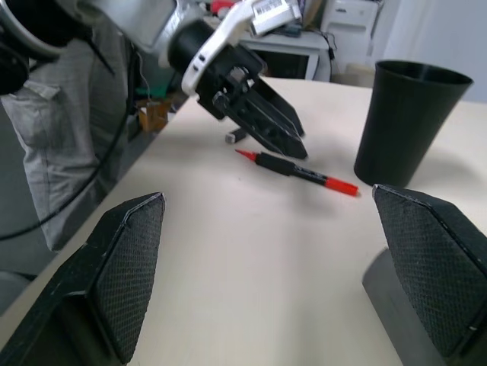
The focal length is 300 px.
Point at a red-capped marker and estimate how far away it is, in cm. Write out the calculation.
Pixel: (279, 165)
Endpoints: (236, 150), (358, 193)
Span in the image = sqrt((358 - 236)^2 + (193 - 150)^2) = 129 px
Physical span ≈ 14.7 cm
Distance = focal length * physical span / span in the image = 300 * 14.7 / 129 = 34.2 cm
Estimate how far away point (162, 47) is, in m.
0.26
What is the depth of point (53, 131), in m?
0.82
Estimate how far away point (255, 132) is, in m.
0.25
